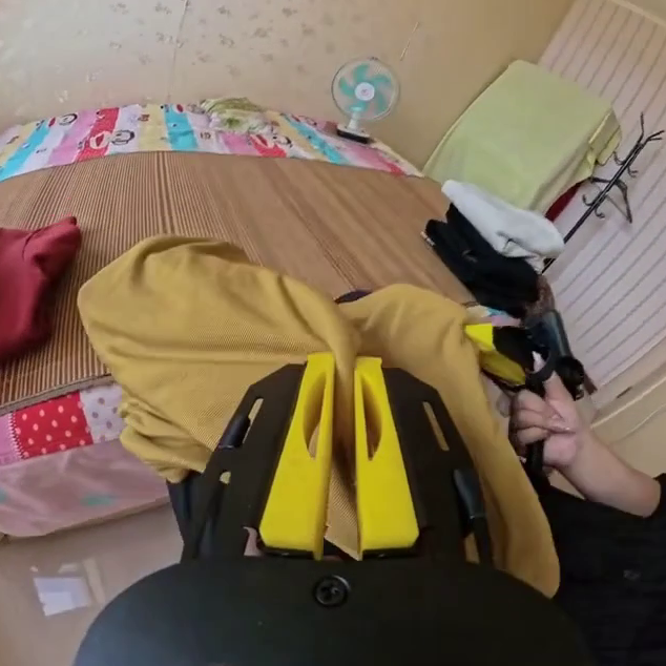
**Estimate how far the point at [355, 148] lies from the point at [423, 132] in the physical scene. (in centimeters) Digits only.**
98.9

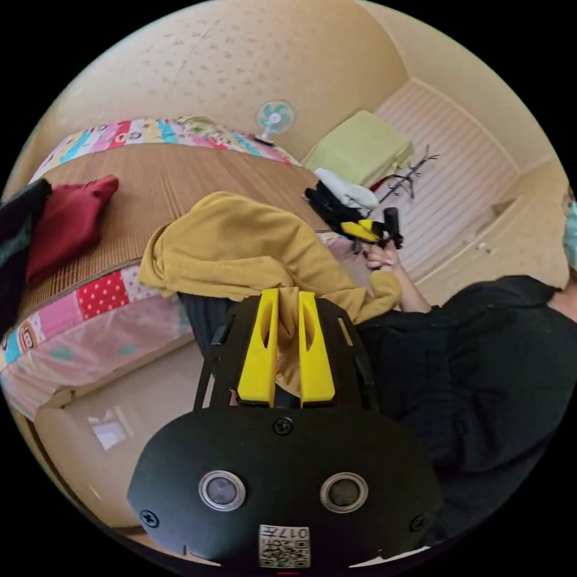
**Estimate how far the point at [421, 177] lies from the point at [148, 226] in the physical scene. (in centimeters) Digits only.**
289.0

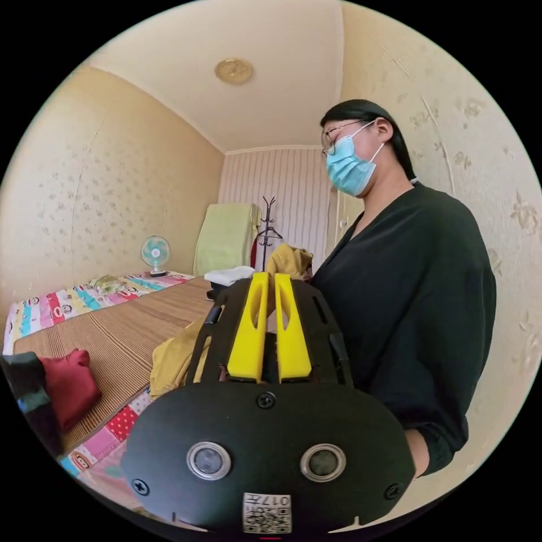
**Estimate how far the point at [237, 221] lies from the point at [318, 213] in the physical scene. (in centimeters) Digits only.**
143.4

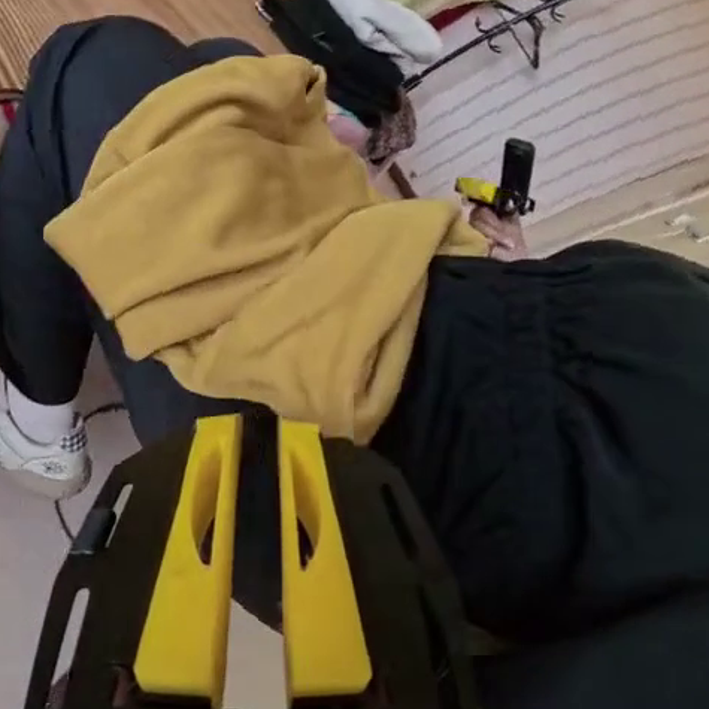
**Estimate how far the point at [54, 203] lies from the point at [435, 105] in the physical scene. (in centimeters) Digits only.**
275.3

